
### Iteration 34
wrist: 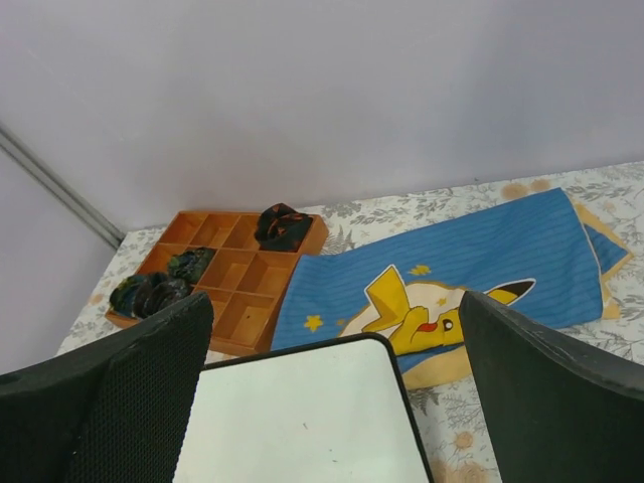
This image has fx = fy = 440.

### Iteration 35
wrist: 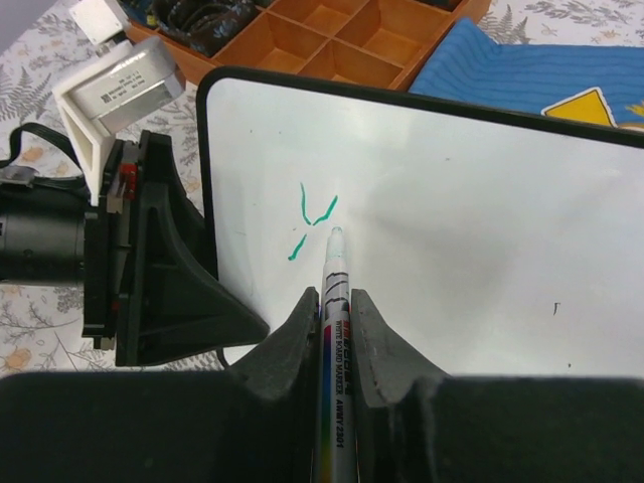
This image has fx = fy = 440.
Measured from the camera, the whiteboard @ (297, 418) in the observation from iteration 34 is 43.3 cm away.
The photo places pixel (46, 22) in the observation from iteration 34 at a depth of 65.4 cm.
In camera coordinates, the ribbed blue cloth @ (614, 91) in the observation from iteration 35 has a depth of 39.7 cm.
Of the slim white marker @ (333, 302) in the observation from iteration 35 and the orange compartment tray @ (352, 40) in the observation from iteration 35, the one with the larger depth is the orange compartment tray.
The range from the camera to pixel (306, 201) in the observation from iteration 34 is 85.3 cm.
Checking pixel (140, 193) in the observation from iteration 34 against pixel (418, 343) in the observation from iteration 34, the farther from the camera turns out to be pixel (140, 193) in the observation from iteration 34.
